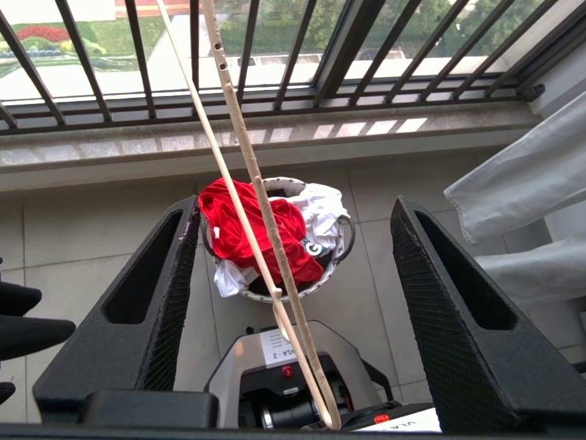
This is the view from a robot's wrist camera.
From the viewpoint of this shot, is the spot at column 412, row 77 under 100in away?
Yes.
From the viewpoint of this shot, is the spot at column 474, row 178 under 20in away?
No.
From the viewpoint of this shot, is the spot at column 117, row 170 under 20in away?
No.
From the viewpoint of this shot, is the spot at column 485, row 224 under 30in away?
No.
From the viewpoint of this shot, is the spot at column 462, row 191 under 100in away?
Yes.
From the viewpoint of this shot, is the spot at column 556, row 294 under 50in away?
Yes.
